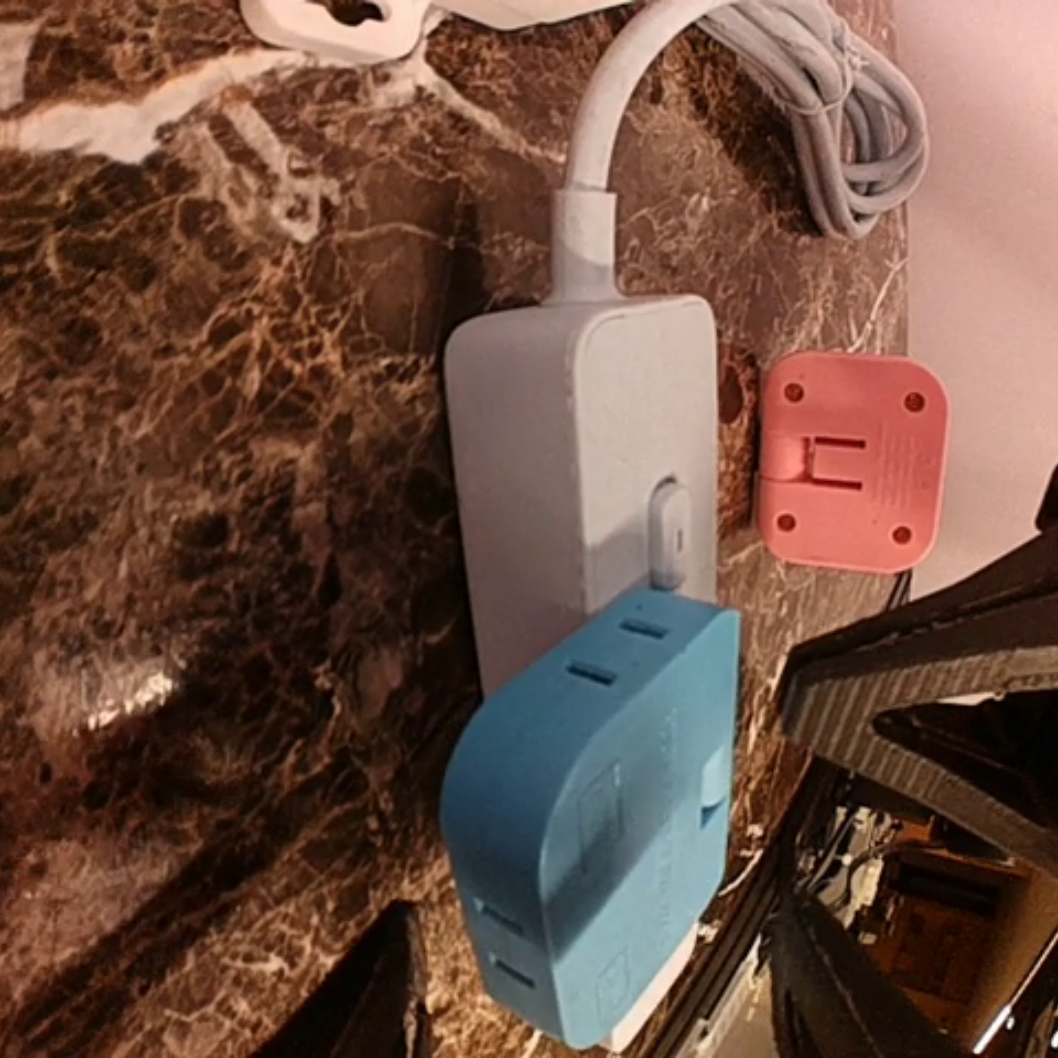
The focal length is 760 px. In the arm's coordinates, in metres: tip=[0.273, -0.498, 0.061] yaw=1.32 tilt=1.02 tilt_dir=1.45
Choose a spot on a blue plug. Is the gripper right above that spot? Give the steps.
Blue plug: pixel (587, 787)
Going straight down, the gripper lands at: (597, 929)
Offset right in the picture ≈ -0.002 m
Offset up in the picture ≈ 0.026 m
Picture right, in the arm's axes = (cos(yaw), sin(yaw)) = (cos(1.32), sin(1.32)) = (0.248, 0.969)
Picture up, in the arm's axes = (-sin(yaw), cos(yaw)) = (-0.969, 0.248)
Move = offset right * picture right + offset up * picture up = -0.002 * (0.248, 0.969) + 0.026 * (-0.969, 0.248) = (-0.026, 0.005) m
Target = tip + move = (0.273, -0.498) + (-0.026, 0.005) = (0.247, -0.493) m
Length of the move = sqrt((-0.026)^2 + 0.005^2) = 0.026 m
Lined up (within 0.02 m)? 0.026 >= 0.02, so no
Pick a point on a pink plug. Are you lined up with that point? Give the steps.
Pink plug: pixel (851, 424)
Going straight down, the gripper lands at: (597, 929)
Offset right in the picture ≈ 0.158 m
Offset up in the picture ≈ 0.045 m
Picture right, in the arm's axes = (cos(yaw), sin(yaw)) = (cos(1.32), sin(1.32)) = (0.248, 0.969)
Picture up, in the arm's axes = (-sin(yaw), cos(yaw)) = (-0.969, 0.248)
Move = offset right * picture right + offset up * picture up = 0.158 * (0.248, 0.969) + 0.045 * (-0.969, 0.248) = (-0.004, 0.164) m
Target = tip + move = (0.273, -0.498) + (-0.004, 0.164) = (0.269, -0.334) m
Length of the move = sqrt((-0.004)^2 + 0.164^2) = 0.164 m
Lined up (within 0.02 m)? 0.164 >= 0.02, so no
